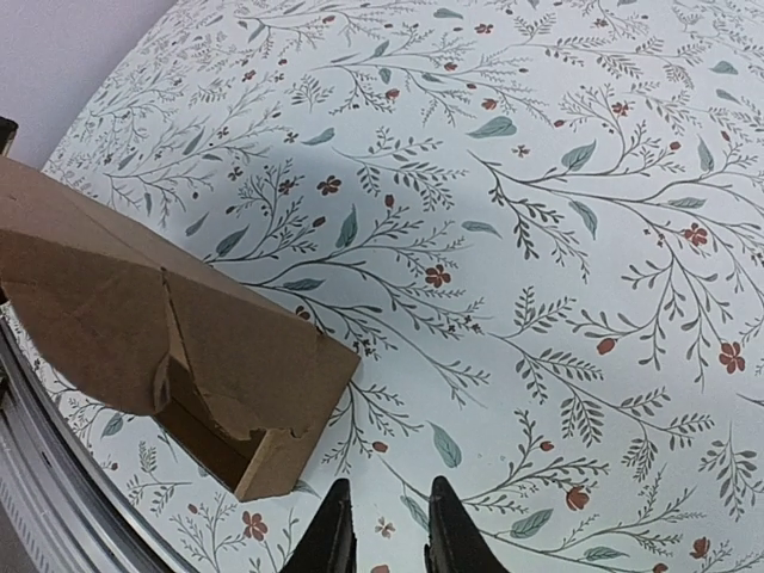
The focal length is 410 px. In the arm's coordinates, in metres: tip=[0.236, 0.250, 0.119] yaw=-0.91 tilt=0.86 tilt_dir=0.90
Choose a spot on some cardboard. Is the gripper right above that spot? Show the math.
Cardboard: at (160, 337)
Spot straight below the gripper: (447, 468)
Error right in the picture: about -0.047 m
Error up in the picture: about 0.037 m
Picture right, in the arm's axes = (cos(yaw), sin(yaw)) = (cos(-0.91), sin(-0.91)) = (0.614, -0.790)
Picture up, in the arm's axes = (-sin(yaw), cos(yaw)) = (0.790, 0.614)
Move = error right * picture right + error up * picture up = -0.047 * (0.614, -0.790) + 0.037 * (0.790, 0.614) = (0.000, 0.060) m
Target = tip + move = (0.236, 0.250) + (0.000, 0.060) = (0.236, 0.310) m
Length of the move = sqrt(0.000^2 + 0.060^2) = 0.060 m
Lined up (within 0.02 m)? 0.060 >= 0.02, so no
